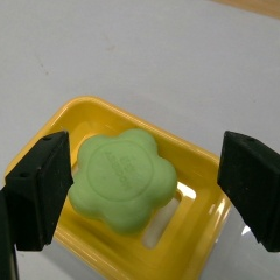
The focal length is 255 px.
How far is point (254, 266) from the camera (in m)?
0.16
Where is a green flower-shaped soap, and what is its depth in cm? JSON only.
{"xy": [125, 177], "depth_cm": 14.4}
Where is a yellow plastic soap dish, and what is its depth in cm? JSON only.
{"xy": [127, 252], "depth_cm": 15.7}
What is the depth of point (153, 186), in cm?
14.2
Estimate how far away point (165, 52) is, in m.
0.26
